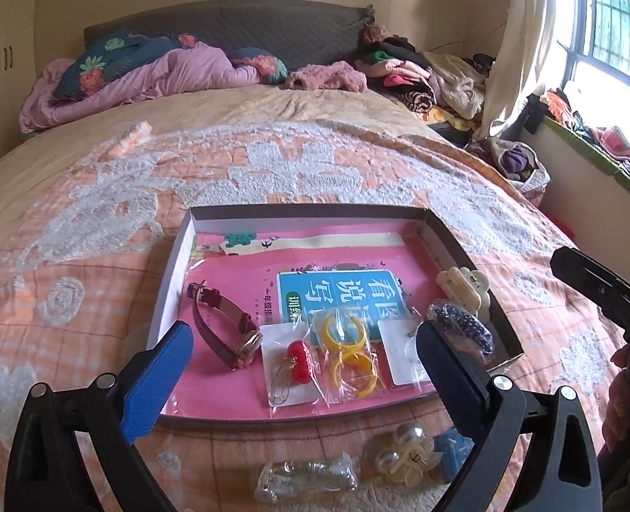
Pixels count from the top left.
Which is closest to the camera between the spot at column 76, row 236 and the watch @ column 225, row 331? Return JSON. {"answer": "watch @ column 225, row 331"}
Distance of the spot at column 512, row 172 from the lens, in millimetres? Return JSON. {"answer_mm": 1151}
depth of the spot at column 418, row 58
(in millimetres) Return JSON. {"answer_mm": 1336}
the depth at the spot at column 131, row 45, in millimetres? Return JSON. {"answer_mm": 827}
